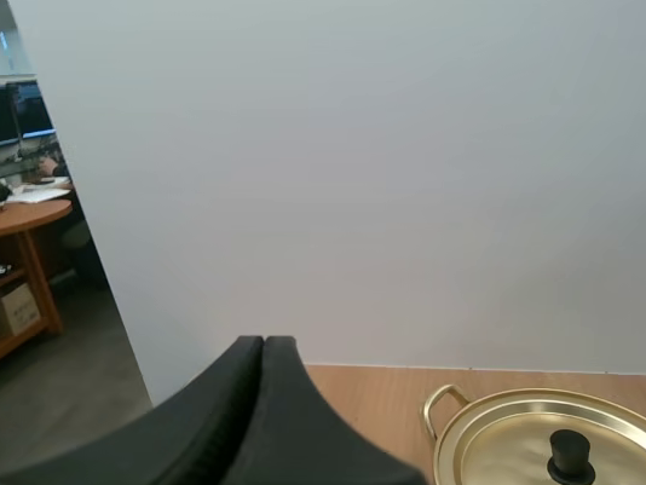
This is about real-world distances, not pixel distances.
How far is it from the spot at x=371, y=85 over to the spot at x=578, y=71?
0.179 metres

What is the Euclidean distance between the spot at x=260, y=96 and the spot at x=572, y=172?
0.309 metres

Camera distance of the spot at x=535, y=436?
0.339 metres

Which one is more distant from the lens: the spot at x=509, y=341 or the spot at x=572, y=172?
The spot at x=509, y=341

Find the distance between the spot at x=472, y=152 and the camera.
0.449 metres

